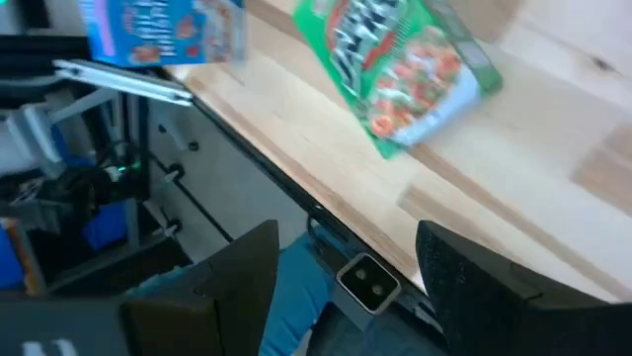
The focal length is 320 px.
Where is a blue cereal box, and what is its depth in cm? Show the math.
Pixel: (145, 33)
Edge pixels: (88, 33), (244, 33)
Size in the image = 244 - 88 = 156 px
Real size ~ 12.8 cm
Distance from the camera = focal length * real size / size in the image = 320 * 12.8 / 156 = 26.3 cm
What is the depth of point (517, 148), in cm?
19.3
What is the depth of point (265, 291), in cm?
8.6
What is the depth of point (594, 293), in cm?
19.0
